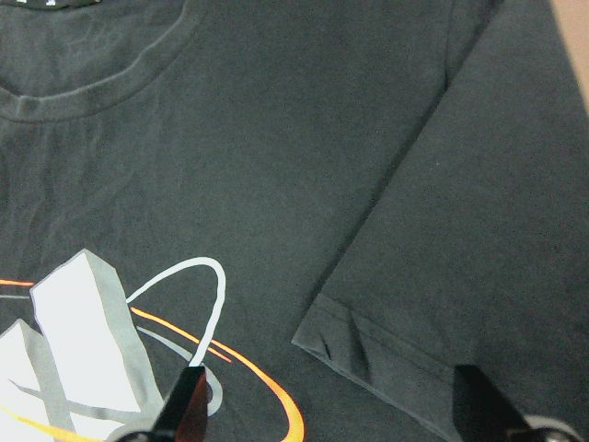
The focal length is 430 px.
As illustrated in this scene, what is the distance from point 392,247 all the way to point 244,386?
9.4 centimetres

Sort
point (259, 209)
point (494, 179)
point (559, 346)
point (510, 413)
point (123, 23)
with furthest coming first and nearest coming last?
point (123, 23)
point (259, 209)
point (494, 179)
point (559, 346)
point (510, 413)

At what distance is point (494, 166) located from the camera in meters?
0.187

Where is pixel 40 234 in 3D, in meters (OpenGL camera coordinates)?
(-0.147, -0.008, -0.244)

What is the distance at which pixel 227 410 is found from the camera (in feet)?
0.651

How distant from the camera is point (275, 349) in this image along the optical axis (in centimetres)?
19.8

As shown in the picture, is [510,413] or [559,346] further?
[559,346]

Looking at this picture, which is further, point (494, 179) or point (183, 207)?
point (183, 207)

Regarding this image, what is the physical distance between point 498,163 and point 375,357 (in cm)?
10.0

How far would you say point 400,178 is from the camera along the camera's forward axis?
19.7 cm

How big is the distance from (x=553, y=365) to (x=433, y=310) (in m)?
0.047

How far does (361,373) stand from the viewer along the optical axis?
0.183 m

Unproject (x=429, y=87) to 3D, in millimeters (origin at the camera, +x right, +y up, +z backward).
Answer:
(65, 64, -207)

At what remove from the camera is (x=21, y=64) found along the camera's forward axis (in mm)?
272

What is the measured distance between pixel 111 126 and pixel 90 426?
16.1 cm

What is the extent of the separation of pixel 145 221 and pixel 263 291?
7.7cm

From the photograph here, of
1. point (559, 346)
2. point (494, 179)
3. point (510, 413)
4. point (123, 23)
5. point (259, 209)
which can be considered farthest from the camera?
point (123, 23)

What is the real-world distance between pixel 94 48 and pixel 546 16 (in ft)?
0.812

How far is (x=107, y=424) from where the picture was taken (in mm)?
209

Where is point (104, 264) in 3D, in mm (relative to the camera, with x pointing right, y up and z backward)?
(-103, -24, -230)

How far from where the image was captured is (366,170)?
0.678 feet

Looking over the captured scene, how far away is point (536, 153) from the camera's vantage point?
0.601 feet

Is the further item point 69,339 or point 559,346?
point 69,339
